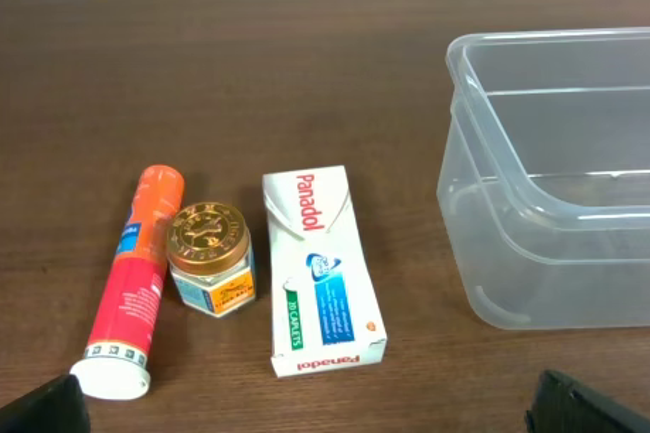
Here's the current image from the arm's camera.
<question>How much approach distance remains between the fingertips and the container at (x=602, y=184)?
A: 223 mm B: 444 mm</question>
<answer>A</answer>
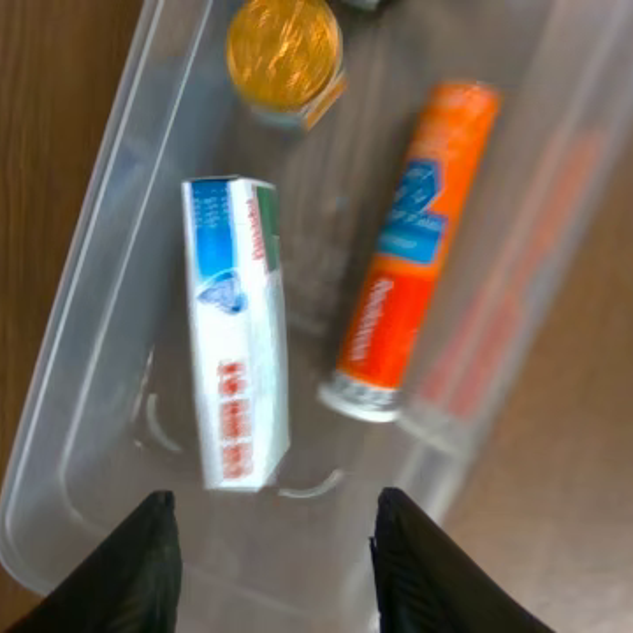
<question>How much approach distance remains between the fingertips and the container at (x=567, y=53)?
A: 189 mm B: 681 mm C: 1295 mm D: 359 mm</question>
<answer>A</answer>
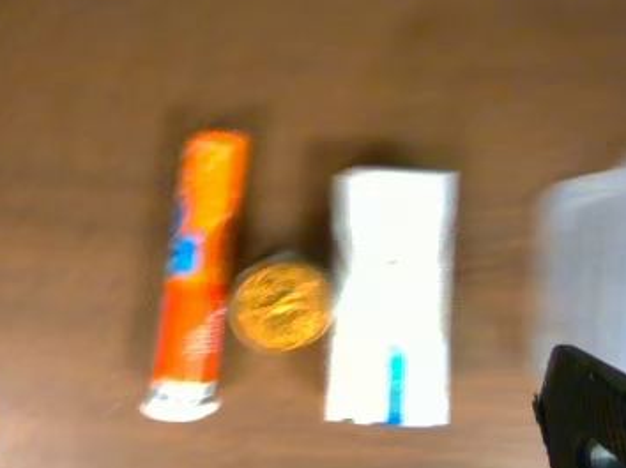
<question>How much approach distance remains between the fingertips and the gold-lidded jar at (x=280, y=315)?
A: 66 mm B: 290 mm C: 138 mm</question>
<answer>C</answer>
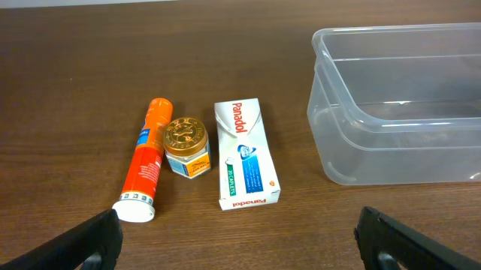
<question>How much approach distance remains between the fingertips and the container at (x=394, y=107)?
A: 224 mm B: 40 mm C: 70 mm D: 126 mm</question>
<answer>A</answer>
